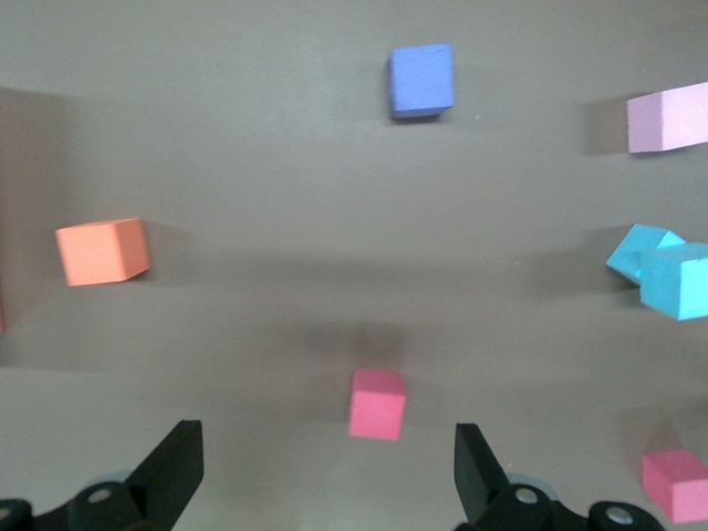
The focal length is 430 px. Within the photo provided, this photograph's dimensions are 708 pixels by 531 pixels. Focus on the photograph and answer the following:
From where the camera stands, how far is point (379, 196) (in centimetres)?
50.4

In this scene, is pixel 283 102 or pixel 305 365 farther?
pixel 305 365

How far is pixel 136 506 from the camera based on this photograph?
0.343ft

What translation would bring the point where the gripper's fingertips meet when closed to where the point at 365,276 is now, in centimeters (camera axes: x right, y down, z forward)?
(2.0, -5.5, 36.1)

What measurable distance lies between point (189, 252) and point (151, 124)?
15.1cm

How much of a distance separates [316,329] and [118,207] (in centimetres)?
27.6

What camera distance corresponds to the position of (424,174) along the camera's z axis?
0.499 meters

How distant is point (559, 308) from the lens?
539 millimetres

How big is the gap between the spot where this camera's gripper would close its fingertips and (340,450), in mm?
452

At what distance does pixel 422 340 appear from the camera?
0.545 m

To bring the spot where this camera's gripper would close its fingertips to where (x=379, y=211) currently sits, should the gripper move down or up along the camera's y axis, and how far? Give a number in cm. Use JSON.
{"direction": "up", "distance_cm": 13.1}

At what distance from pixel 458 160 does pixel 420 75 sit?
0.115m

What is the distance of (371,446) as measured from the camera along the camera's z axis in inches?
22.75

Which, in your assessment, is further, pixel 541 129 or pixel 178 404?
pixel 178 404

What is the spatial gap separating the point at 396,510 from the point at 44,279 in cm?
55.3

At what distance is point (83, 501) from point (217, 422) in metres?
0.500

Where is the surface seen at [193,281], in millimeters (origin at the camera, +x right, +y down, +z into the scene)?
(-201, 14, 523)

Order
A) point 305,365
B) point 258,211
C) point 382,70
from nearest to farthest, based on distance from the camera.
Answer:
point 382,70 < point 258,211 < point 305,365

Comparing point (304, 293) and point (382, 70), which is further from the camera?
point (304, 293)

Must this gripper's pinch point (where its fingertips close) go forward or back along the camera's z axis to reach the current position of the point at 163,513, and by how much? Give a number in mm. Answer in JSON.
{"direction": "back", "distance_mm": 43}

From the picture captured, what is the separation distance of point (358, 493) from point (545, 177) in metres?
0.483

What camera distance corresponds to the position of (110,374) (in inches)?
21.61

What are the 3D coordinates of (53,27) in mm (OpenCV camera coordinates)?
(-327, -262, 459)

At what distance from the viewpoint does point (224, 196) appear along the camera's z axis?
501mm

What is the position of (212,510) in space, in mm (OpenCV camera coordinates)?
(-203, 337, 597)

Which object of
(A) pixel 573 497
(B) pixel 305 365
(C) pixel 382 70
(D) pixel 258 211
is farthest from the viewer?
(A) pixel 573 497

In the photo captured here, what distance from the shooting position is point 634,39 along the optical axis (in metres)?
0.469
